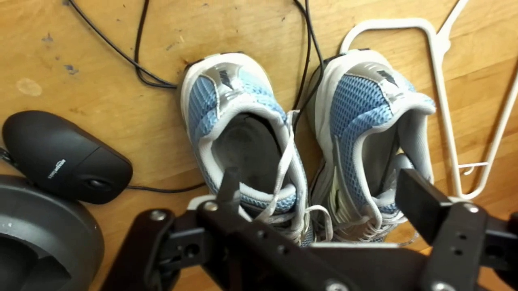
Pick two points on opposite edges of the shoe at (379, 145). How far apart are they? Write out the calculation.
Physical span: about 9.5 cm
Opposite edges: (319, 145), (427, 145)
Span in the image = 427 - 319 = 108 px
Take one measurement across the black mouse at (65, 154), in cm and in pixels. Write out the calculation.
Physical span: about 6.4 cm
Opposite edges: (43, 189), (82, 129)
Span in the image = sqrt((82 - 43)^2 + (189 - 129)^2) = 72 px
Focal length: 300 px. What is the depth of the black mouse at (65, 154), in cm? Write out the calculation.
Distance = focal length * physical span / span in the image = 300 * 6.4 / 72 = 26.7 cm
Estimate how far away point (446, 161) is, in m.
0.394
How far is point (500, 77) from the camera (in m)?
0.353
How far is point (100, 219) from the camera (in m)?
0.313
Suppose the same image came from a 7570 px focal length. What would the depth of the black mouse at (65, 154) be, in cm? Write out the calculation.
Distance = focal length * physical span / span in the image = 7570 * 6.4 / 72 = 672.9 cm
